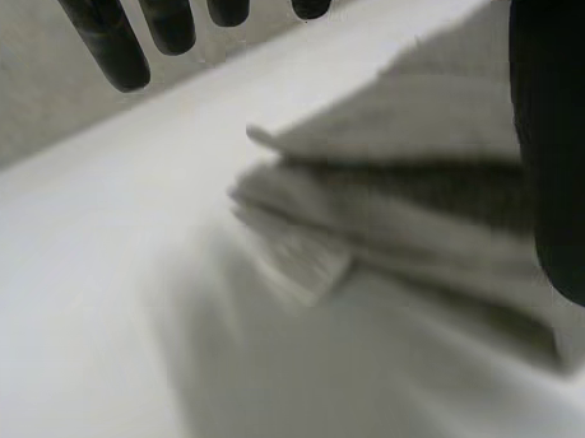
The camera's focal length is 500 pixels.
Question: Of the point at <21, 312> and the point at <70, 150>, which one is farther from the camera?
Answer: The point at <70, 150>.

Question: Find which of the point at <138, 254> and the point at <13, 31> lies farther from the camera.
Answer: The point at <13, 31>.

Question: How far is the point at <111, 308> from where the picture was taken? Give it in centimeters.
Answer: 38.9 centimetres.

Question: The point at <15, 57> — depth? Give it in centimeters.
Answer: 58.2 centimetres.

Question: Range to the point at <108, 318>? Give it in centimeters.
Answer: 38.1 centimetres.

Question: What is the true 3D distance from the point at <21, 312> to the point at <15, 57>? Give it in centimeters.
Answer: 32.3 centimetres.

